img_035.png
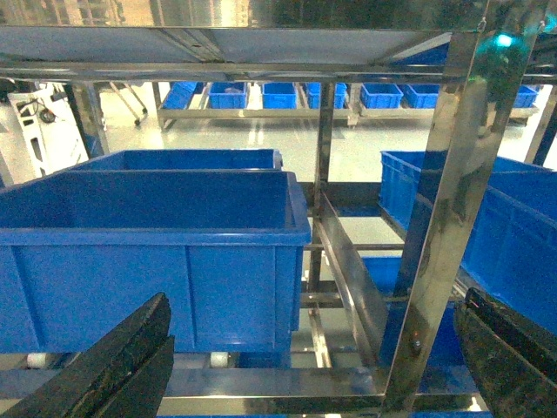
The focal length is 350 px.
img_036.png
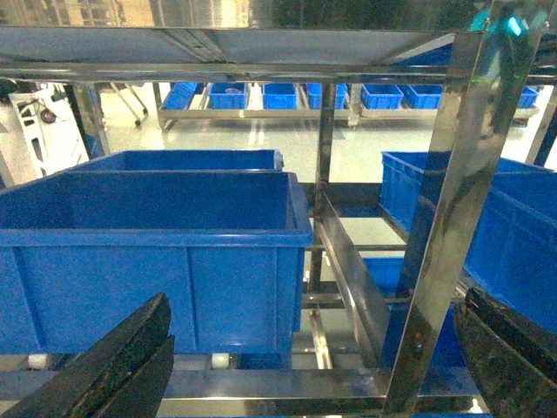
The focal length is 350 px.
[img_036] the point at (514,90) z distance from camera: 0.23 m
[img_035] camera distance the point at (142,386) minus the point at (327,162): -0.94 m
